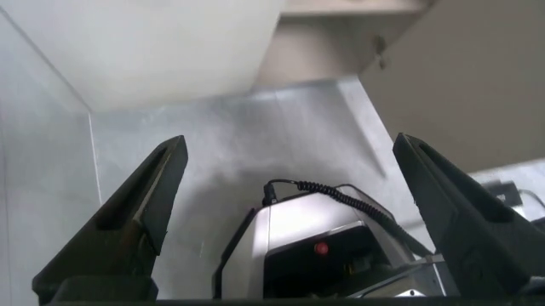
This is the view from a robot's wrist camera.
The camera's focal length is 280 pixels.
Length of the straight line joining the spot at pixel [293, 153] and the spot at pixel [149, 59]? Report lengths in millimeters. Close to 526 millimetres.
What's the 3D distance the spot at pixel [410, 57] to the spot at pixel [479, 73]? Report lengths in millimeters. Approximately 183 millimetres.
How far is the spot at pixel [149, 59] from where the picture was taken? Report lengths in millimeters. Estimated at 508 millimetres.
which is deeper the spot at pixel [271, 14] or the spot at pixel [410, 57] It would be the spot at pixel [410, 57].
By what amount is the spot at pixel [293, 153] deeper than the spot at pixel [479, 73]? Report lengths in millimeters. Around 294 millimetres deeper.
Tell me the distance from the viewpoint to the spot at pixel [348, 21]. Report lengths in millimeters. I'd estimate 893 millimetres.
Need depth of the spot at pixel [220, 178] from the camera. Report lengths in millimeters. 830 millimetres or so.
